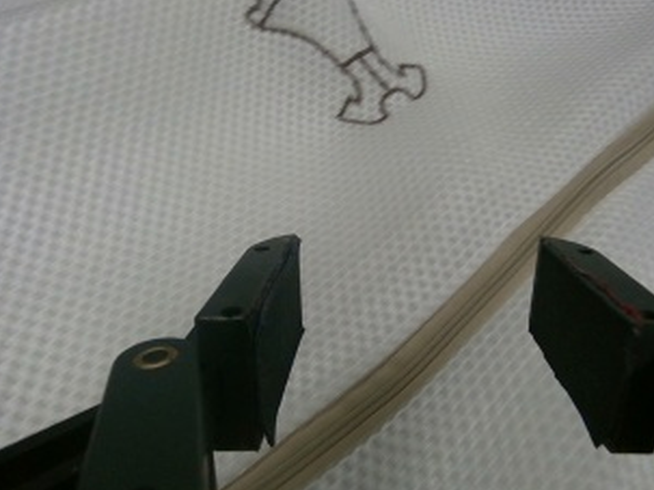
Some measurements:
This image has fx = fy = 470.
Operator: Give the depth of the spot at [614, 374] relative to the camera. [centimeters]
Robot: 7.1cm.
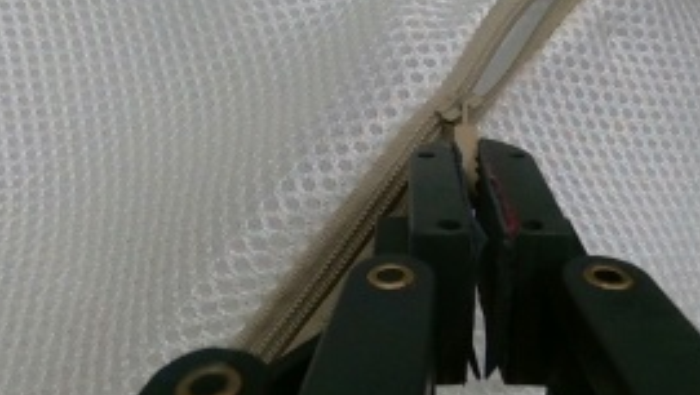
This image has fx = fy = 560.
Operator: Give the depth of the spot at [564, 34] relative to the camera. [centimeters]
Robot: 12.2cm.
